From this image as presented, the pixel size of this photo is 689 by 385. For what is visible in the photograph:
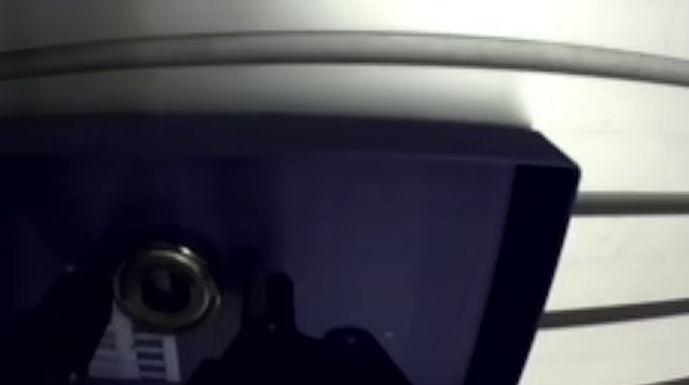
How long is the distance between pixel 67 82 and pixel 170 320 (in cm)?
8.0

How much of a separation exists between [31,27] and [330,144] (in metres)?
0.10

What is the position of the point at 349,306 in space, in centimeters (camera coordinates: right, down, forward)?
(0.2, 3.8, 18.9)

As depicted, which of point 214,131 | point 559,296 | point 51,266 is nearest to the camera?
point 214,131

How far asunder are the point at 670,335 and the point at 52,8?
273mm

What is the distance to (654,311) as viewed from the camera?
8.60 inches

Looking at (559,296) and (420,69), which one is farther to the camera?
(559,296)

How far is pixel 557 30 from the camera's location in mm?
162

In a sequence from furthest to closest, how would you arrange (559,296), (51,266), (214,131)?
(559,296)
(51,266)
(214,131)

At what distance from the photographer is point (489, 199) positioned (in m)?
0.18

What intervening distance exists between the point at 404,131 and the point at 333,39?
34mm

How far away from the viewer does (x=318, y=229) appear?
0.577ft

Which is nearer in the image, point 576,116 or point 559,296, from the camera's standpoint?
point 576,116

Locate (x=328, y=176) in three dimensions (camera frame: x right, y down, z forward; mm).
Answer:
(-5, -5, 169)

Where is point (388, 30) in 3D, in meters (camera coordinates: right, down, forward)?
(0.013, -0.046, 0.157)

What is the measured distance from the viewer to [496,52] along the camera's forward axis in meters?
0.17

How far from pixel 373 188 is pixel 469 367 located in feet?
0.28

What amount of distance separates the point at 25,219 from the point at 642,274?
22.8cm

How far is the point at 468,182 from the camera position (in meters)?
0.17

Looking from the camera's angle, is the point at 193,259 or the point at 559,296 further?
the point at 559,296

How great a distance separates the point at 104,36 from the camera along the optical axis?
148mm

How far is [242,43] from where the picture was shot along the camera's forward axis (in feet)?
0.52

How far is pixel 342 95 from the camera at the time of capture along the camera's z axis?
16.5 centimetres
